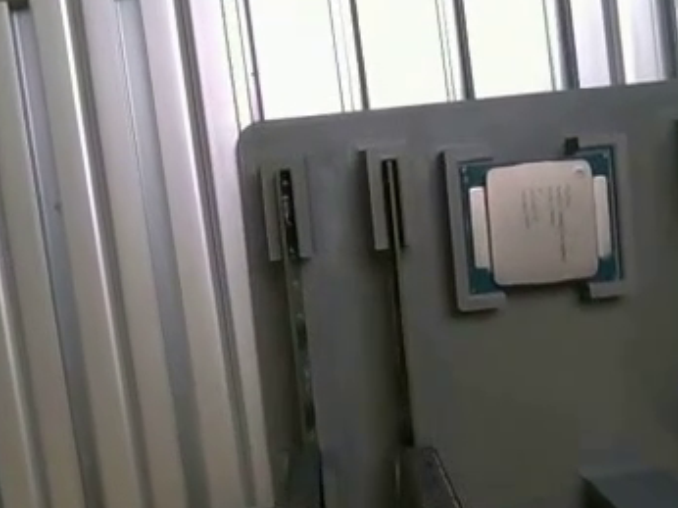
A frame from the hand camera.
- camera-to-ram at (398,332) distance (cm): 28.7
- depth of the processor (cm): 27.4
- camera depth of point (89,132) (cm): 28.9
- grey fixture position in the image: (532,422)
